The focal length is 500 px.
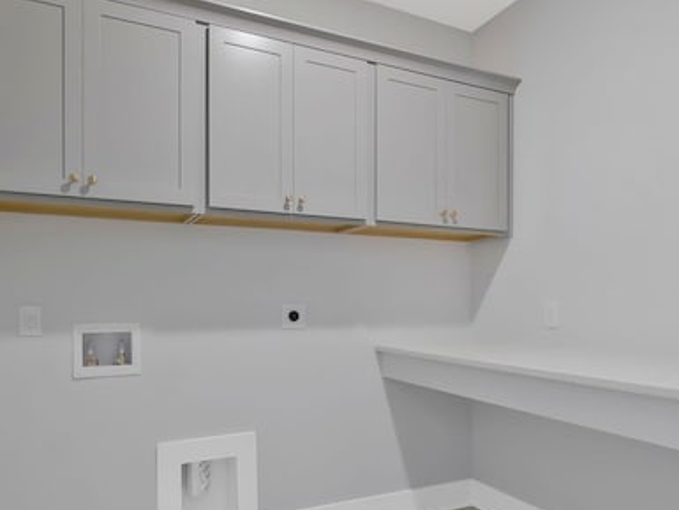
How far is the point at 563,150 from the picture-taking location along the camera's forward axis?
2421mm

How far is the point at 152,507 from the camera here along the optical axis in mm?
1962

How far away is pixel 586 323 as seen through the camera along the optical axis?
7.35 ft

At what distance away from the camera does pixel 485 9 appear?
2802mm

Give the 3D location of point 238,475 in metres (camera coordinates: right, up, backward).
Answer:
(-0.45, -0.98, -2.13)

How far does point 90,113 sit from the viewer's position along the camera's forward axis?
5.73 feet

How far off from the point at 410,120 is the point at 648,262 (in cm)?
114

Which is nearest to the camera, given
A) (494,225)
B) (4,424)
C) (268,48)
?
(4,424)

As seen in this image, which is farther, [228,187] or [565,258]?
[565,258]

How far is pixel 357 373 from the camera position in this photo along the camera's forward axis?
2480 millimetres

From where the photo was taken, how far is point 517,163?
266 cm

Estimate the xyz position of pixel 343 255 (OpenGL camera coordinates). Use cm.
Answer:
(1, -1, -249)

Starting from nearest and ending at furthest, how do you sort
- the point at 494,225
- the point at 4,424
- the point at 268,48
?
the point at 4,424 → the point at 268,48 → the point at 494,225

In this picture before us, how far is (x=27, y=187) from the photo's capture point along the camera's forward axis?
1.63 meters

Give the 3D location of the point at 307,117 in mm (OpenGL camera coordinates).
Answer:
(-139, 564, -2146)

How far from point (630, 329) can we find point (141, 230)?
2.03 metres

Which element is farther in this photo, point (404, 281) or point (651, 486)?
point (404, 281)

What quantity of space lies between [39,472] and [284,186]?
4.81 feet

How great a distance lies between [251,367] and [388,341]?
0.74 meters

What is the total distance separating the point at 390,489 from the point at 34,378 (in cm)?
174

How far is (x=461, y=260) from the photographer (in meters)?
2.85

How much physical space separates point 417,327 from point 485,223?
63 centimetres

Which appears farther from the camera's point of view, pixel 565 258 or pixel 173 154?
pixel 565 258
